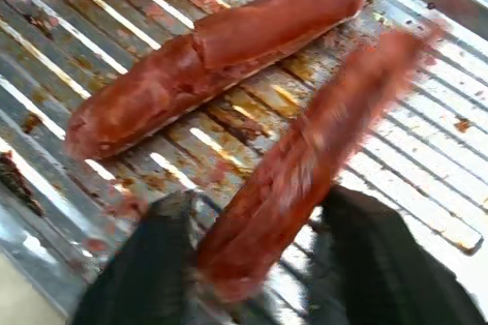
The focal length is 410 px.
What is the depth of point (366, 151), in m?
0.118
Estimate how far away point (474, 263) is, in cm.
10.6
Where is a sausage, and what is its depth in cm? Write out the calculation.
Pixel: (232, 43)
Edges: (193, 29), (226, 87)
Apparent size = √((226 − 193)² + (87 − 29)²) = 67 px
Real size ≈ 1.7 cm
Depth = focal length × real size / apparent size = 410 × 1.7 / 67 = 10.4 cm
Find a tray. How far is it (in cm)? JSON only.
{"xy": [473, 156], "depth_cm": 11.8}
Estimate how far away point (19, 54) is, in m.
0.125
